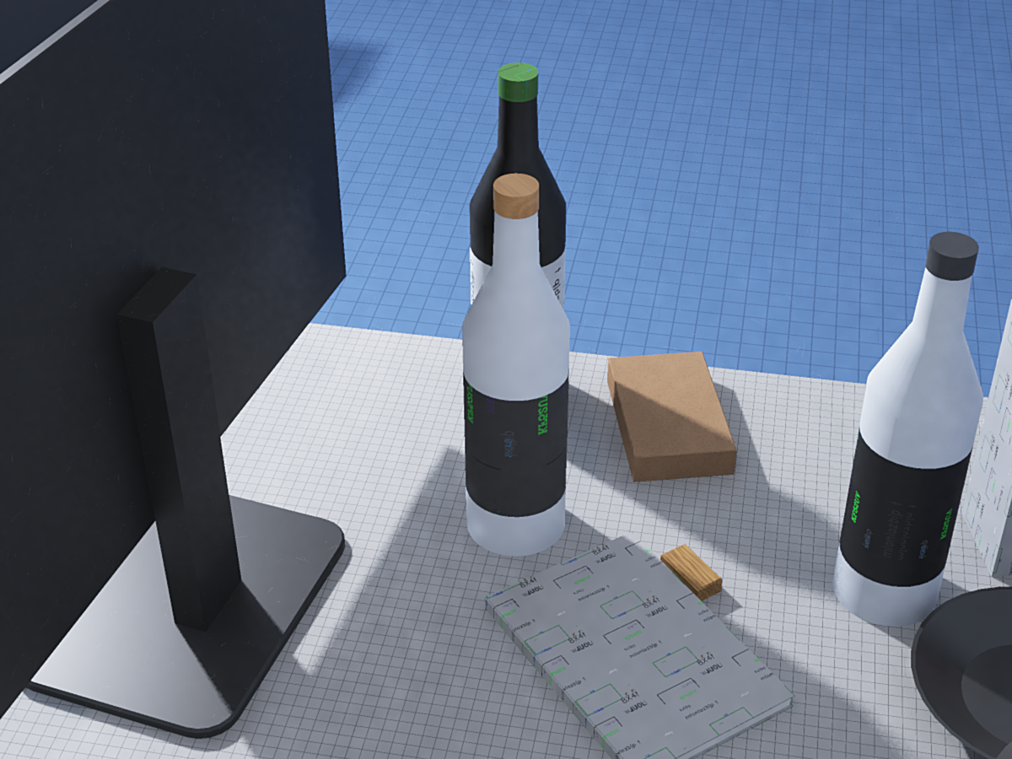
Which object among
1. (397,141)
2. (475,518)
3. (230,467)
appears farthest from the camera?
(397,141)

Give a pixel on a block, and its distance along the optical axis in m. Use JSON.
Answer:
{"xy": [692, 572], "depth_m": 1.167}

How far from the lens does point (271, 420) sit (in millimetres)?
1331

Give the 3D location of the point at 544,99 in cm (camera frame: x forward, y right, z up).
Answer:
(338.8, 8.2, 59.6)

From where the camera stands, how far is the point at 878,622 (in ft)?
3.753

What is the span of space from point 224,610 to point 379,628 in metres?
0.112

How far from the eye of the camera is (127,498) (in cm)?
103.4

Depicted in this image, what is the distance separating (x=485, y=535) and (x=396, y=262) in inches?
68.36

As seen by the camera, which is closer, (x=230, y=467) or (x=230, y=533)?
(x=230, y=533)

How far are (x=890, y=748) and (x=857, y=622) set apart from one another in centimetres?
11.4

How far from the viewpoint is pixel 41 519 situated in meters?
0.939

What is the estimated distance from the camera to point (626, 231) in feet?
9.760

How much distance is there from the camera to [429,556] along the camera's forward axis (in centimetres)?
120.2

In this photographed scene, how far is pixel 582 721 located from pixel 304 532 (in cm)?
27.0

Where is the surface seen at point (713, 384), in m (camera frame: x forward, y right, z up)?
(1.324, 0.172, -0.004)

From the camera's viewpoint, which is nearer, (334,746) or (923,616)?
(334,746)

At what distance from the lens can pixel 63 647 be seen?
3.664ft

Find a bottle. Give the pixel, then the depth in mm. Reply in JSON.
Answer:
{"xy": [515, 387], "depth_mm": 1103}

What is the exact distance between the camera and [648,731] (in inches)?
41.49
